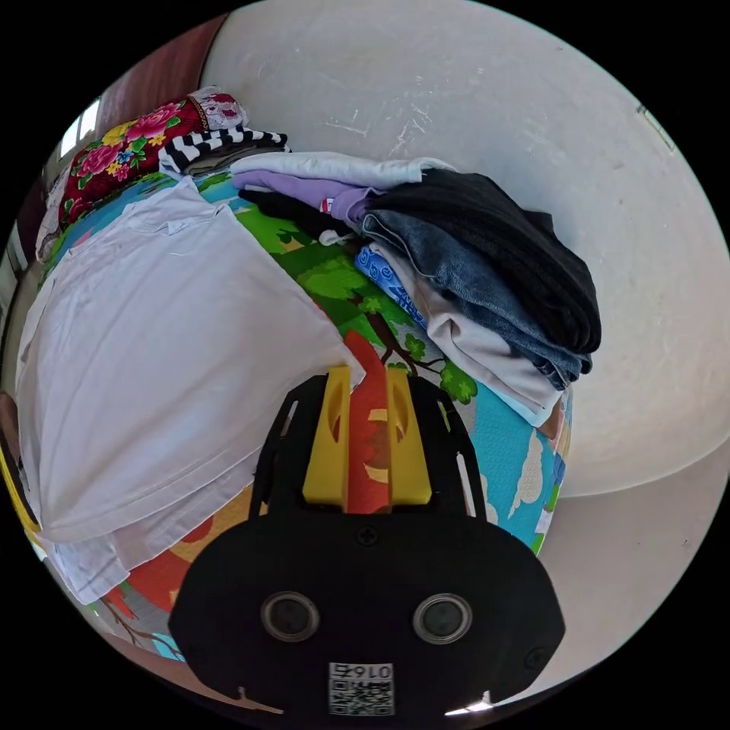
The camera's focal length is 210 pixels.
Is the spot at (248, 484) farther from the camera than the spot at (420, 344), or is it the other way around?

The spot at (420, 344).

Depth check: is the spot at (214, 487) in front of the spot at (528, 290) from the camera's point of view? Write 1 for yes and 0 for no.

1

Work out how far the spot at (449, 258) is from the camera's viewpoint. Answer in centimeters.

Approximately 20.8 cm.

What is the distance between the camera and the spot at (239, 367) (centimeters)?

Approximately 22.0 cm.

